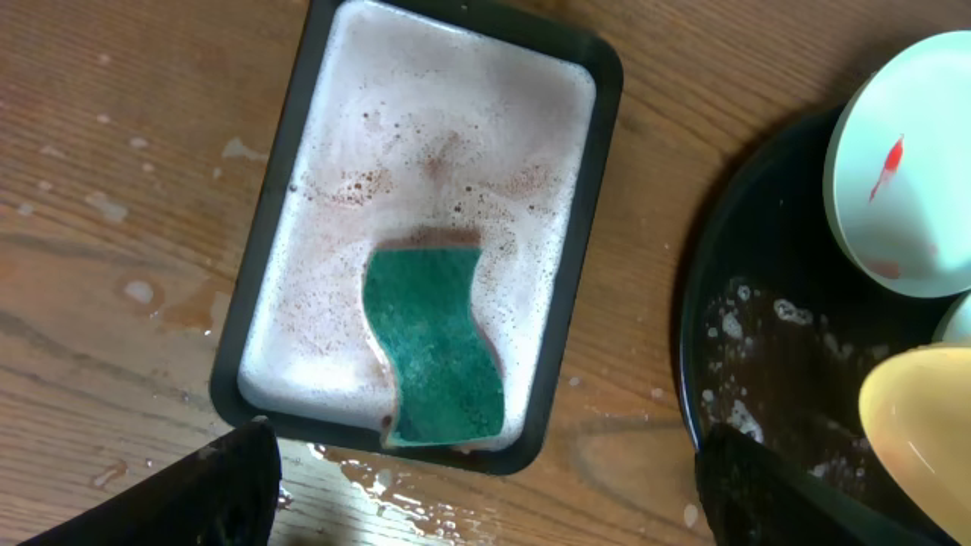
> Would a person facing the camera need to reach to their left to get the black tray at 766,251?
yes
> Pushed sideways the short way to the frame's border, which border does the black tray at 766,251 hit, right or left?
right
